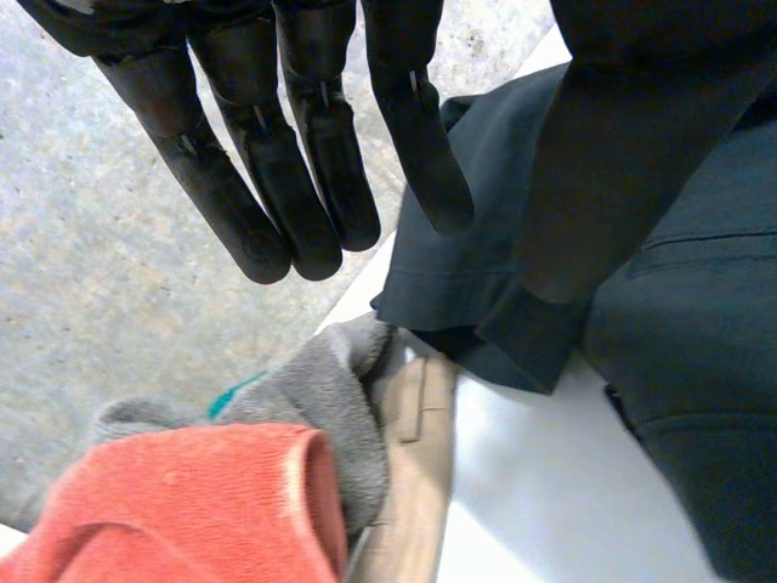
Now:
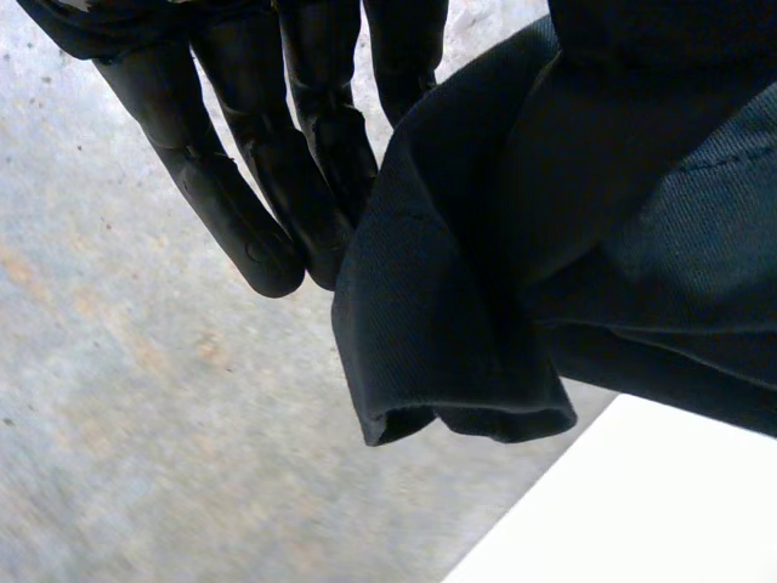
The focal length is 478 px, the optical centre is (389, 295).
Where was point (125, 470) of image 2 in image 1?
out of view
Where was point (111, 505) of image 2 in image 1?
out of view
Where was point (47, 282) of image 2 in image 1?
out of view
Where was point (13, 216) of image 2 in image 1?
out of view
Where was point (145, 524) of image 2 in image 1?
out of view
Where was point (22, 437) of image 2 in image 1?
out of view
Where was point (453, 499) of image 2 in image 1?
hidden
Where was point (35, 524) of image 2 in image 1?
out of view
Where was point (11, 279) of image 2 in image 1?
out of view
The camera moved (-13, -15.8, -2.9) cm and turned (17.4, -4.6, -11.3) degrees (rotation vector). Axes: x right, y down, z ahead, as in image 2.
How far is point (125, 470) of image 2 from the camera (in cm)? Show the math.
In image 1: out of view, so can't triangulate
Depth ≈ 50.6 cm
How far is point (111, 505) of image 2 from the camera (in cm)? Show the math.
In image 1: out of view, so can't triangulate
Depth ≈ 50.0 cm
